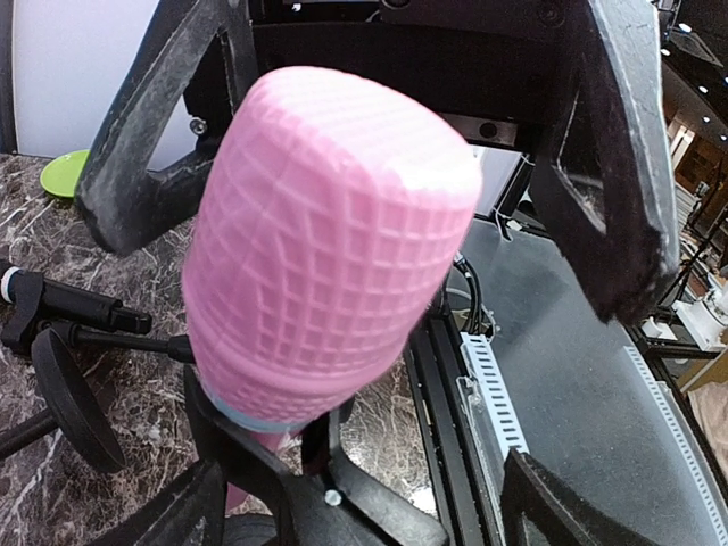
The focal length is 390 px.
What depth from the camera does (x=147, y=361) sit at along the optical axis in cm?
32.4

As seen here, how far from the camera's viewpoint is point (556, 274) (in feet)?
2.29

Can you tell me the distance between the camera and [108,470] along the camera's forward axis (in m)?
0.20

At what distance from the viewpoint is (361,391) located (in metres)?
0.38

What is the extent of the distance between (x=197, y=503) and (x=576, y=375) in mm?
548

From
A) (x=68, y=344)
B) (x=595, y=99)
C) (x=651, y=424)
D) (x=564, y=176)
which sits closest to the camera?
(x=595, y=99)

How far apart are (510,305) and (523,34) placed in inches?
20.93

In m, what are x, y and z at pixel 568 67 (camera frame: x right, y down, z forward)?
(0.054, -0.052, 0.079)

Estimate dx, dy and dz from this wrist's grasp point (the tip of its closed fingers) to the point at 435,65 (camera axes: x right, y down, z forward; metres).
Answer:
(0.021, -0.115, 0.009)

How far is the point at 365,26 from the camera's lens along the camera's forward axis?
0.316 ft

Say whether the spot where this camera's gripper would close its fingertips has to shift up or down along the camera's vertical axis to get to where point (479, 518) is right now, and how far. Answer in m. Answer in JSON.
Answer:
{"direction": "down", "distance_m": 0.170}

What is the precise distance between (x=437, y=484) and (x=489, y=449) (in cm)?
7.4

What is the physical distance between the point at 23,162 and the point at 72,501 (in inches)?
22.54

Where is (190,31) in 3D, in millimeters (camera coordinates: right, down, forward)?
(-36, -54, 70)

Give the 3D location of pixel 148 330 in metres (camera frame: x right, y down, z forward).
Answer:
(-0.182, 0.049, 0.310)

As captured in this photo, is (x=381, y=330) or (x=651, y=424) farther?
(x=651, y=424)

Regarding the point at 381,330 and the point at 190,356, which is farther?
the point at 190,356

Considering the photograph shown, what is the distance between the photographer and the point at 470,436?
14.37 inches

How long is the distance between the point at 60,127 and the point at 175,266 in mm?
442

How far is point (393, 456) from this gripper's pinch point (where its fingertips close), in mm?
263

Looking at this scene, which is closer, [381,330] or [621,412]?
[381,330]

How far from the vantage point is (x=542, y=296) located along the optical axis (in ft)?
2.02

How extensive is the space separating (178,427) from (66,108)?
0.61m

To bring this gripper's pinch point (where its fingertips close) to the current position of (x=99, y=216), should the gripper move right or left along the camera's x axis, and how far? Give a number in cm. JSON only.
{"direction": "left", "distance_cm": 4.5}

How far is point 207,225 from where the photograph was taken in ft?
0.20

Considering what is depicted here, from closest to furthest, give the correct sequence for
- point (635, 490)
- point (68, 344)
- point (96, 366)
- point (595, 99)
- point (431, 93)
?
1. point (595, 99)
2. point (431, 93)
3. point (68, 344)
4. point (96, 366)
5. point (635, 490)

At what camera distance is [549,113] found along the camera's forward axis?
0.10 meters
